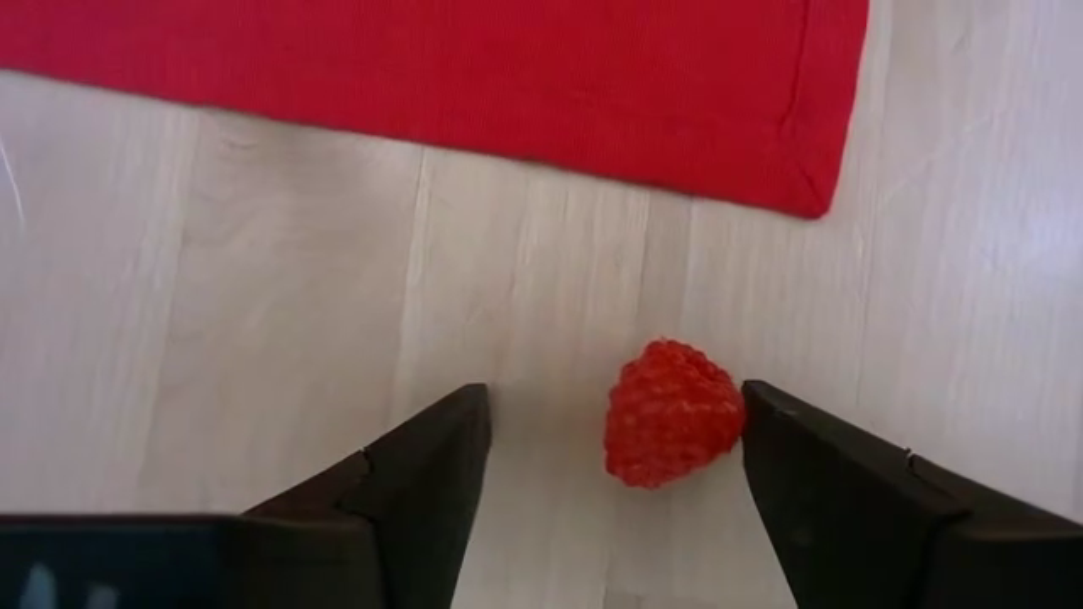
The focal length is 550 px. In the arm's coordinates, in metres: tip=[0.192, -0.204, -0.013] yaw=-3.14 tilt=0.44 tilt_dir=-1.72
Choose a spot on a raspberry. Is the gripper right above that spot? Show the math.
Raspberry: at (674, 416)
Going straight down, the gripper lands at: (597, 406)
Gap right in the image ~ 0.009 m
Gap up in the image ~ 0.001 m
Image right, in the arm's axes = (cos(yaw), sin(yaw)) = (cos(-3.14), sin(-3.14)) = (-1.000, -0.002)
Image up, in the arm's axes = (-sin(yaw), cos(yaw)) = (0.002, -1.000)
Move = gap right * image right + gap up * image up = 0.009 * (-1.000, -0.002) + 0.001 * (0.002, -1.000) = (-0.009, -0.001) m
Target = tip + move = (0.192, -0.204) + (-0.009, -0.001) = (0.183, -0.205) m
Distance to move = sqrt((-0.009)**2 + (-0.001)**2) = 0.009 m
Lined up (within 0.02 m)? 0.009 < 0.02, so yes
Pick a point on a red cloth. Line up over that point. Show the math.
Red cloth: at (686, 93)
Going straight down, the gripper lands at: (597, 406)
Gap right in the image ~ 0.016 m
Gap up in the image ~ 0.060 m
Image right, in the arm's axes = (cos(yaw), sin(yaw)) = (cos(-3.14), sin(-3.14)) = (-1.000, -0.002)
Image up, in the arm's axes = (-sin(yaw), cos(yaw)) = (0.002, -1.000)
Move = gap right * image right + gap up * image up = 0.016 * (-1.000, -0.002) + 0.060 * (0.002, -1.000) = (-0.016, -0.060) m
Target = tip + move = (0.192, -0.204) + (-0.016, -0.060) = (0.176, -0.264) m
Distance to move = sqrt((-0.016)**2 + (-0.060)**2) = 0.062 m
Lined up before moving (within 0.02 m)? 0.062 >= 0.02, so no
